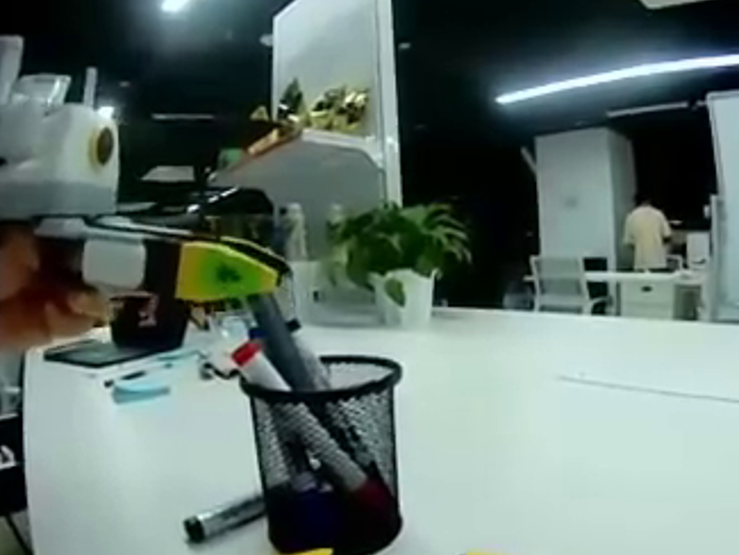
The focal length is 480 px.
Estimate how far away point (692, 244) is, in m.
4.89
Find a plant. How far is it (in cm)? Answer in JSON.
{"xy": [387, 239], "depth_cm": 108.6}
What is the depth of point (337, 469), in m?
0.23
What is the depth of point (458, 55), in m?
3.68
